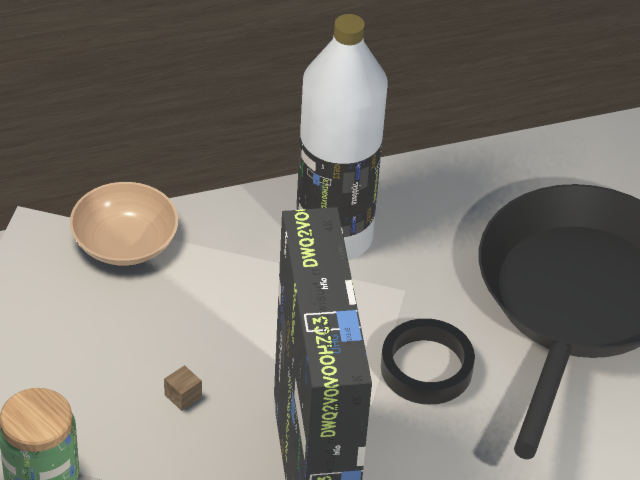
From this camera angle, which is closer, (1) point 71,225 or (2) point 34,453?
(2) point 34,453

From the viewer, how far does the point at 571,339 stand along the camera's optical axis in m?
2.118

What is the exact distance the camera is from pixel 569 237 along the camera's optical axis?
2.220m

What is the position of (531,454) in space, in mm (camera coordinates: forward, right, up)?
(1938, 208, -211)

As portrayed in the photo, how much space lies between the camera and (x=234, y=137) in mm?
3470

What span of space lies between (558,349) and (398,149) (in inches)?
56.97

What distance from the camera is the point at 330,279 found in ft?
5.833

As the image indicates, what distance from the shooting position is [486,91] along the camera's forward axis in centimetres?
358.0

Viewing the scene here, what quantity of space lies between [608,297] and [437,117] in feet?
4.593

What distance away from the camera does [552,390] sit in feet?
6.567

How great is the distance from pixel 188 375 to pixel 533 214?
451 millimetres

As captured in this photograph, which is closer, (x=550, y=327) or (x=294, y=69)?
(x=550, y=327)

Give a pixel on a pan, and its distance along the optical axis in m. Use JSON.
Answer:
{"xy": [565, 281], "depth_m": 2.174}

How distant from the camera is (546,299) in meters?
2.155

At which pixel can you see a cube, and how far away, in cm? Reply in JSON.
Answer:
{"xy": [183, 387], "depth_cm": 202.0}

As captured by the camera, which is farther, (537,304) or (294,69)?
(294,69)

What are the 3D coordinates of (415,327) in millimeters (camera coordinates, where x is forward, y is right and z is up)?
(2093, 102, -93)

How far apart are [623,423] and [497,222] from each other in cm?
27.6

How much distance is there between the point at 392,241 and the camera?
220.9 centimetres
